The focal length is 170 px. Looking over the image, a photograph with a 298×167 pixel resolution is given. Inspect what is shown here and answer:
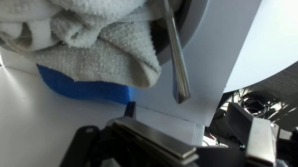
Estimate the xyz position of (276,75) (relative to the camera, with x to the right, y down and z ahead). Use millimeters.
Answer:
(994, -70, 1335)

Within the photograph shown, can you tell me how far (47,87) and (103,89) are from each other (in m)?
0.102

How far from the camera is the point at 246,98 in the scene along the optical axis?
152.1 centimetres

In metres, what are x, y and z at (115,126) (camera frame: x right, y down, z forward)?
(-0.021, 0.027, 0.107)

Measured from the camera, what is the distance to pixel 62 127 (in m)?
0.177

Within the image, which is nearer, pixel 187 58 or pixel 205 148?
pixel 205 148

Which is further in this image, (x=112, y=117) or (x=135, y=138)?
(x=112, y=117)

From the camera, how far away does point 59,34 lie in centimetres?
13.2

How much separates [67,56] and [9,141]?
0.318 ft

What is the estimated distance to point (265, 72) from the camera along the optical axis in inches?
22.11

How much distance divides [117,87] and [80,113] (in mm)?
61

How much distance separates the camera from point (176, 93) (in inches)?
5.76

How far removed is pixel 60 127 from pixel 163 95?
0.112 metres

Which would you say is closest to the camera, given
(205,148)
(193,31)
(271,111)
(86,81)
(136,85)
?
(205,148)

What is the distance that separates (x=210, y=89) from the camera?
0.161 metres

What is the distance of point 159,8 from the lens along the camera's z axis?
14.2 cm

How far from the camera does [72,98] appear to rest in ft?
0.673

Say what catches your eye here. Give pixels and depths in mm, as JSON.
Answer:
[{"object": "pale cloth", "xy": [100, 58], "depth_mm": 147}, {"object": "sink", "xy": [197, 30], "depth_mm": 132}, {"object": "silver spoon", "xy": [178, 60], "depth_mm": 137}]
